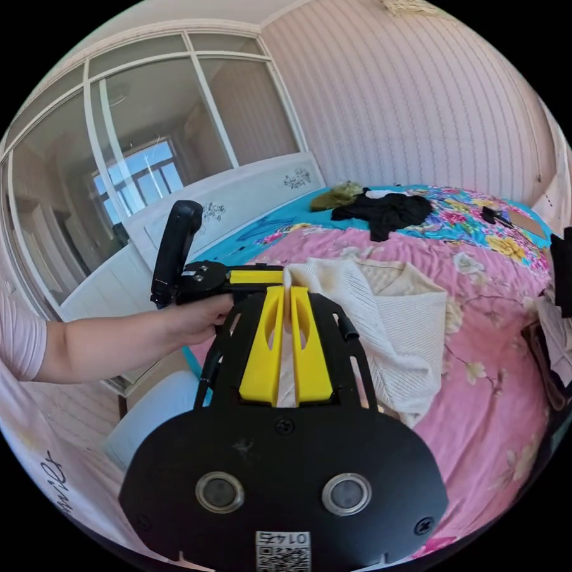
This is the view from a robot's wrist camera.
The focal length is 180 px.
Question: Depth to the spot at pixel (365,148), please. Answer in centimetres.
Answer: 153.2 centimetres

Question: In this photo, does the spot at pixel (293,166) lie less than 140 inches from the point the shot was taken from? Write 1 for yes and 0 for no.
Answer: 1

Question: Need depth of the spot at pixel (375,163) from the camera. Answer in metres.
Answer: 1.582 metres

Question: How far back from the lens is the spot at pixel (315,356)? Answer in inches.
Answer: 2.8 inches

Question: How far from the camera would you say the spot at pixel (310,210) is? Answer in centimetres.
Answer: 158.4 centimetres

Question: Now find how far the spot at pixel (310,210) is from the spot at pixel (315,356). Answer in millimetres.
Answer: 1698 millimetres

